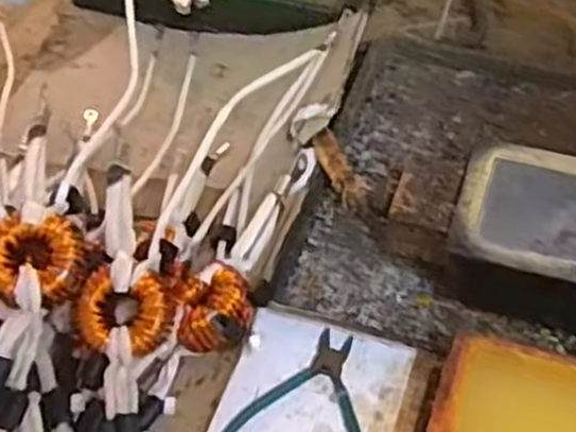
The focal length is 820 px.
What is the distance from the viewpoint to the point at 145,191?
0.83m

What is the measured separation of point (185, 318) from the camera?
70.1cm

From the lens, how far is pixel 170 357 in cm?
70.5

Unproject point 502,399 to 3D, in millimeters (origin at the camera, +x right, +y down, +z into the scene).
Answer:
(162, 137, 597)

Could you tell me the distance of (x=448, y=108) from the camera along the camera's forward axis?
0.90 metres

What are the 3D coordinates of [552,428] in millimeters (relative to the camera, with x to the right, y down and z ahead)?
(195, 156, 582)

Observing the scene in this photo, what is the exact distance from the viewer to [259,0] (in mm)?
1004

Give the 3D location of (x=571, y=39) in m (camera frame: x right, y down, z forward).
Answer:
(0.353, -0.217, 0.988)

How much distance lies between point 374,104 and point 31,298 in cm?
43.4

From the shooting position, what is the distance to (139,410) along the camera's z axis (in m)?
0.69

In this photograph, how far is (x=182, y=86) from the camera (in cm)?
98.4

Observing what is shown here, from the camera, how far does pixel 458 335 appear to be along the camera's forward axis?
0.64m

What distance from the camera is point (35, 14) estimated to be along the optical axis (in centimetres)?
106.9
